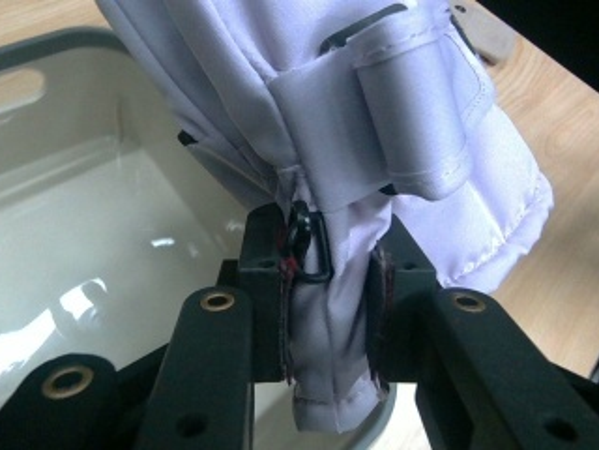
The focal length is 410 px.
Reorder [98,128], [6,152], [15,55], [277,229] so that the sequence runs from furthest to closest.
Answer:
[98,128] > [6,152] > [15,55] > [277,229]

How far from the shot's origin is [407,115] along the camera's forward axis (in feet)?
0.230

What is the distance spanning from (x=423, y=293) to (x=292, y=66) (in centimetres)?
5.0

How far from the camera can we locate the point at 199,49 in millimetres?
82

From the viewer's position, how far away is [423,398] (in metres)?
0.078

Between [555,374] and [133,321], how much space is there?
23.1 centimetres

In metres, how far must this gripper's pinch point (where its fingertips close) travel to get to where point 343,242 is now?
0.031

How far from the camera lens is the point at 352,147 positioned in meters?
0.079

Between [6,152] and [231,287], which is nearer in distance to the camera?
[231,287]

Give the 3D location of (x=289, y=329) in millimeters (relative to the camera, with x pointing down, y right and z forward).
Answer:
(22, -2, 87)

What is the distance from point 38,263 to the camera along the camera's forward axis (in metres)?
0.242

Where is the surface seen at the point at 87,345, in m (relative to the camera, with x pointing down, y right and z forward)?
(0.070, -0.122, 0.227)

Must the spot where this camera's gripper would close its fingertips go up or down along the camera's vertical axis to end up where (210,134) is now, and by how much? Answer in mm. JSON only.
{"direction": "up", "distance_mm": 30}

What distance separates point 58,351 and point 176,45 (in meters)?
0.205

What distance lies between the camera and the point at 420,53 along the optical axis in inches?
2.66

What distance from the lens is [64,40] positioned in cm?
22.6

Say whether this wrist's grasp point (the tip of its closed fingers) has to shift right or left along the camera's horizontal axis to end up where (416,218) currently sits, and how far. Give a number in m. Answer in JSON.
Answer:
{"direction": "right", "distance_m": 0.025}

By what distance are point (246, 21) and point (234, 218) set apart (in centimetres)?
20.8

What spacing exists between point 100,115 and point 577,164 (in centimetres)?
45.4

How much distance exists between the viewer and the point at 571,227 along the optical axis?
15.09 inches

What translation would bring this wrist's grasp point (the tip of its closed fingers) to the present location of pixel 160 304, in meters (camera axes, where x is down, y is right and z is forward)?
(0.042, -0.092, 0.136)

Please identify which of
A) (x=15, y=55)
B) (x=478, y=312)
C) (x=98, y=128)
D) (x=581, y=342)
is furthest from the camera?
(x=581, y=342)

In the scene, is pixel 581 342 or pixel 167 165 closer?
pixel 167 165

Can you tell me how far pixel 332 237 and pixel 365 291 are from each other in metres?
0.015

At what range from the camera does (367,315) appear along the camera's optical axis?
0.088m

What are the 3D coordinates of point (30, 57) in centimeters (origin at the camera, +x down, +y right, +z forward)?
(-9.4, -15.0, 21.8)

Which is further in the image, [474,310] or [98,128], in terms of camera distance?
[98,128]
